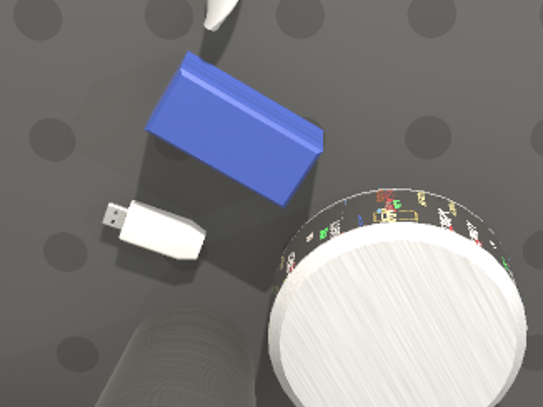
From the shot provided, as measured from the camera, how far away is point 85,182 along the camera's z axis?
1.238 feet

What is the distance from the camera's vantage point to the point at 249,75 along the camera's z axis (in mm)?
359

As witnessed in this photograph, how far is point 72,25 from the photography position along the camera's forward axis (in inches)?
13.98

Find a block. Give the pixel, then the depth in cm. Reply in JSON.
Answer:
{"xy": [235, 130], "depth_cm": 34.4}

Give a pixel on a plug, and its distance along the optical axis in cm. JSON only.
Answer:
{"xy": [155, 229], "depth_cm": 37.5}

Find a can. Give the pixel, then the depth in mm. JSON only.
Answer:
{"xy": [395, 319], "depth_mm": 353}

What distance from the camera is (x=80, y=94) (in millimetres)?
364
